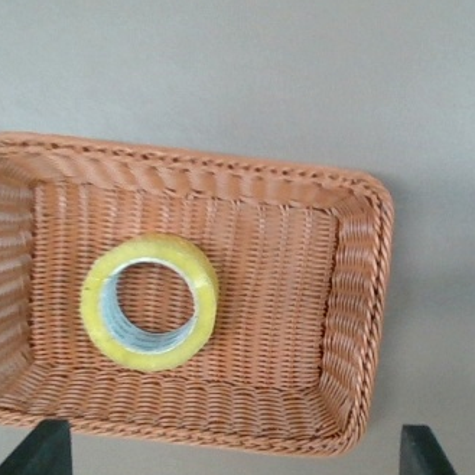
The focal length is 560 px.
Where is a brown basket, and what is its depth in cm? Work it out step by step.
Location: (292, 236)
Edge pixels: (153, 438), (185, 150)
Size in the image = √((185 − 153)² + (438 − 150)²) = 290 px
Actual size ≈ 24.5 cm
Depth = focal length × actual size ÷ size in the image = 560 × 24.5 ÷ 290 = 47.3 cm
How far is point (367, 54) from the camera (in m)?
0.495
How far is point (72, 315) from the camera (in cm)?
51.7
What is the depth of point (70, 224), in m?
0.506
